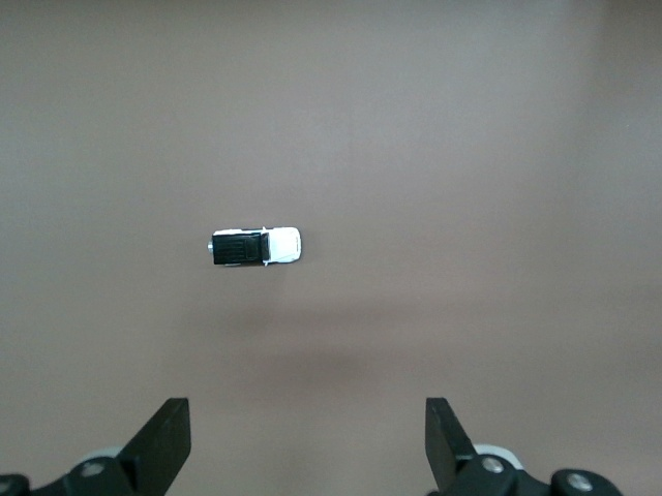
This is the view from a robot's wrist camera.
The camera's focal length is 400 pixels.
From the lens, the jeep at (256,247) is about 573 millimetres away.
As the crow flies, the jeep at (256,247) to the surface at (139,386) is 310 millimetres.
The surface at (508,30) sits 583 millimetres from the camera.
